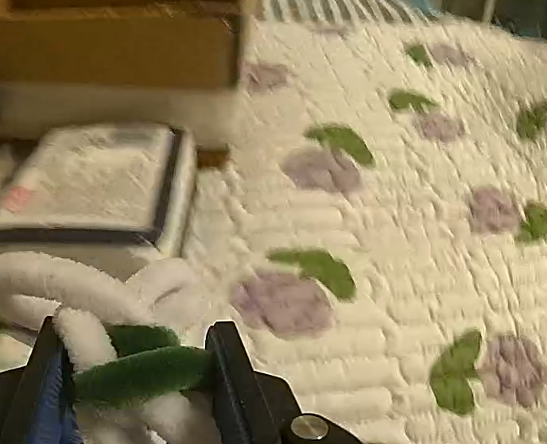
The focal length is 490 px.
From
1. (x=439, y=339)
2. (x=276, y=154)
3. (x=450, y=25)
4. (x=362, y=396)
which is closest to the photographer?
(x=362, y=396)

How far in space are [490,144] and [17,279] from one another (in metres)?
0.34

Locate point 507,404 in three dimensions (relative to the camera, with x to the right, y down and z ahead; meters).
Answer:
(0.122, 0.088, 0.212)

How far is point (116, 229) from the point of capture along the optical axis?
6.70 inches

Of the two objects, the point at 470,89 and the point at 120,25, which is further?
the point at 470,89

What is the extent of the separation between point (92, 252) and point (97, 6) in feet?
1.01

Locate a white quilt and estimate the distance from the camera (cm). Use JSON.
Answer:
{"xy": [459, 229], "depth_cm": 28.9}

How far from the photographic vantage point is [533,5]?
2075 millimetres

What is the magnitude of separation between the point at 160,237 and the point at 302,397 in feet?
0.30

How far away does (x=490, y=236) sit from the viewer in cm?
28.8

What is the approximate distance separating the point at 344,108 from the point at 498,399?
22.7 centimetres

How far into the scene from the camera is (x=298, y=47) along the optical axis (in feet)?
1.36

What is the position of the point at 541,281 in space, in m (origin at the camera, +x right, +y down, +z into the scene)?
(0.168, 0.036, 0.268)

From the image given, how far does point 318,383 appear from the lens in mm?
206

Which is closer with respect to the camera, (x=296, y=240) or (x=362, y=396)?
(x=362, y=396)

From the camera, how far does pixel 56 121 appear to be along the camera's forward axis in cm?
25.7

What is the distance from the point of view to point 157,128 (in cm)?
25.1

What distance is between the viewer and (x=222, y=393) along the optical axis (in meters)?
0.09
